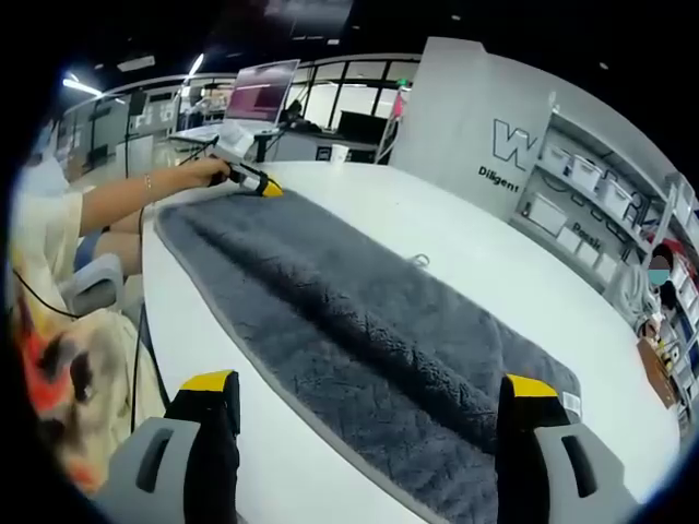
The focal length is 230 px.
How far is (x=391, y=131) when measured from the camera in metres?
2.461

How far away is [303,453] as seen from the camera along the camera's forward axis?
121 millimetres

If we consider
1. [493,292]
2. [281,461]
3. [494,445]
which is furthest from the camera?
[493,292]

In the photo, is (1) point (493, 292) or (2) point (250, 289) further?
(1) point (493, 292)

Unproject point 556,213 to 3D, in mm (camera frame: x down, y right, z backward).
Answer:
(-557, 1846, -1565)

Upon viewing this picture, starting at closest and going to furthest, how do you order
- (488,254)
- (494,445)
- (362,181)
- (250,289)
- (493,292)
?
(494,445), (250,289), (493,292), (488,254), (362,181)

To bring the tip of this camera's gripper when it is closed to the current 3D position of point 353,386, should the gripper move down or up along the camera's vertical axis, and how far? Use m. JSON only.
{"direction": "down", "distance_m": 0.038}

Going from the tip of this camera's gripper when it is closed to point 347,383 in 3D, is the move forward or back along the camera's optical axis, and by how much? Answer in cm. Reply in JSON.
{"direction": "forward", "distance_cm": 4.5}

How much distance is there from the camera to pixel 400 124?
7.987 feet

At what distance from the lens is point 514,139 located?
1.855m

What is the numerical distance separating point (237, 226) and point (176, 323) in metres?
0.196

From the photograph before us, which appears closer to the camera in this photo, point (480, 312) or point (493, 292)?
point (480, 312)

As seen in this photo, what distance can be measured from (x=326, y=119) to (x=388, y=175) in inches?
165.20

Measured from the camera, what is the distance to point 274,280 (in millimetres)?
250

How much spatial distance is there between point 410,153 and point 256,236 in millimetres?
2805

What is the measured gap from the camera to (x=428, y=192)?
2.892ft

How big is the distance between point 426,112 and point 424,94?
0.273 meters

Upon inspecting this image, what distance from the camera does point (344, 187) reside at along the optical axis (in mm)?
631

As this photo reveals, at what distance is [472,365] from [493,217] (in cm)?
90.6

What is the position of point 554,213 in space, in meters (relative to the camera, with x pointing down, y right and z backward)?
(-0.559, 1.830, -1.583)

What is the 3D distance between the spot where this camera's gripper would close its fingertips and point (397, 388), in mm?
69

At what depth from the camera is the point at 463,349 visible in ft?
0.756

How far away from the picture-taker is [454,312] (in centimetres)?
28.0

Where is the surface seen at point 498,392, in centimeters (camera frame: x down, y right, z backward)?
(12.6, 14.3, -18.8)

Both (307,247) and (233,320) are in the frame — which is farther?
(307,247)

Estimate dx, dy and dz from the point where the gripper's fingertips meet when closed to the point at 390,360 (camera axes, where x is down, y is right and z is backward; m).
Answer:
(0.025, 0.015, -0.069)

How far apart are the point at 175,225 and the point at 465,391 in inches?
18.16
